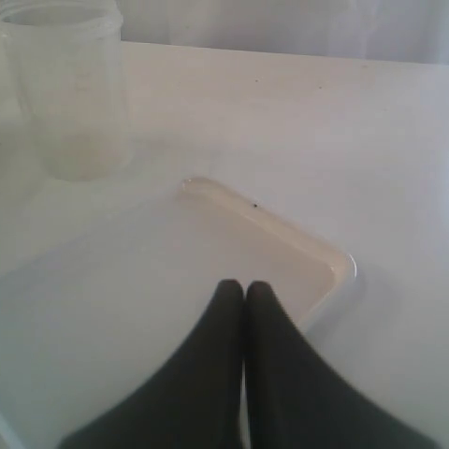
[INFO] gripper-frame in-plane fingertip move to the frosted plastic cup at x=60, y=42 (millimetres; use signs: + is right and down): (-129, -66)
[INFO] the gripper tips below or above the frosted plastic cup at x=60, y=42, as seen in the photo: below
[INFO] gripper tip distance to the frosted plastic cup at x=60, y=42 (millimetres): 298
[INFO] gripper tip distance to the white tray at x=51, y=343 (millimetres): 211
